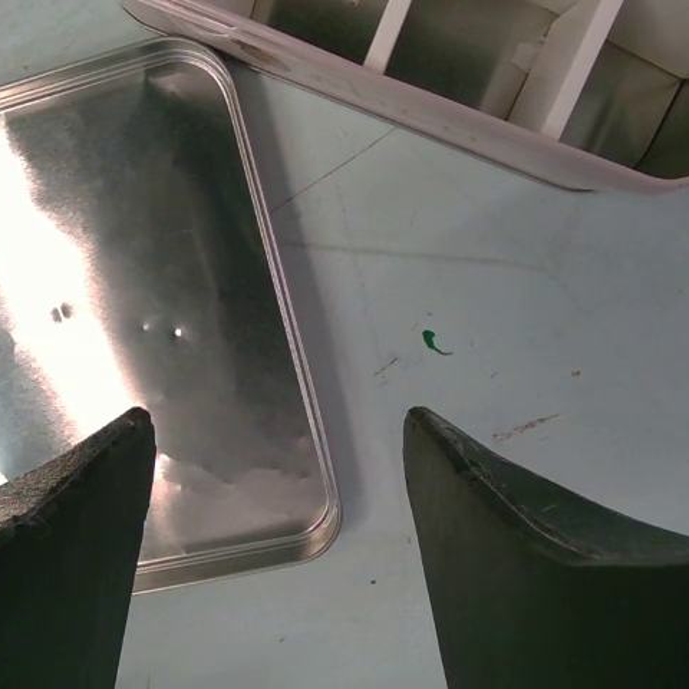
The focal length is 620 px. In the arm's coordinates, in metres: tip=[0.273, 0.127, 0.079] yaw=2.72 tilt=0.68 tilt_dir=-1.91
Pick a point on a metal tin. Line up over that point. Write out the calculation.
Metal tin: pixel (7, 250)
Going straight down, the gripper lands at: (292, 353)
Gap right in the picture ≈ -0.101 m
Gap up in the picture ≈ 0.037 m
Picture right, in the arm's axes = (cos(yaw), sin(yaw)) = (cos(2.72), sin(2.72)) = (-0.912, 0.409)
Picture up, in the arm's axes = (-sin(yaw), cos(yaw)) = (-0.409, -0.912)
Move = gap right × picture right + gap up × picture up = -0.101 × (-0.912, 0.409) + 0.037 × (-0.409, -0.912) = (0.077, -0.075) m
New position = tip + move = (0.273, 0.127) + (0.077, -0.075) = (0.350, 0.052) m
Length of the move = √(0.077² + (-0.075)²) = 0.107 m
Lined up already (within 0.02 m)? 0.107 ≥ 0.02, so no
